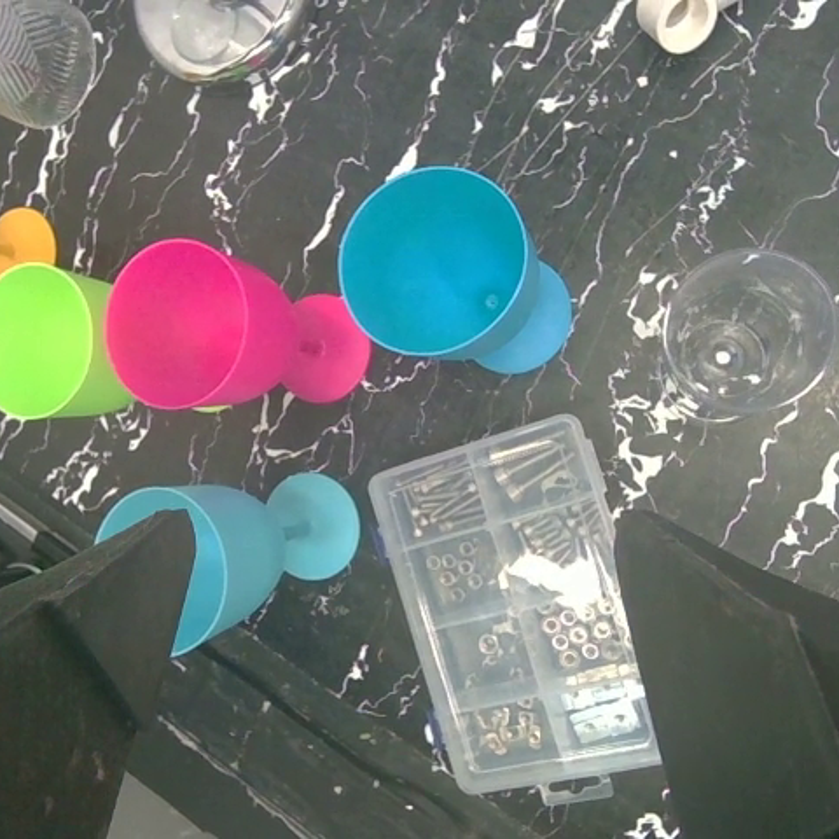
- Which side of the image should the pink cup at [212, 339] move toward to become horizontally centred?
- right
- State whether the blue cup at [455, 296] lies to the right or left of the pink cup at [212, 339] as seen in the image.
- right
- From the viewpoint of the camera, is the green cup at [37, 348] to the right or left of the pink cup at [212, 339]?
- left
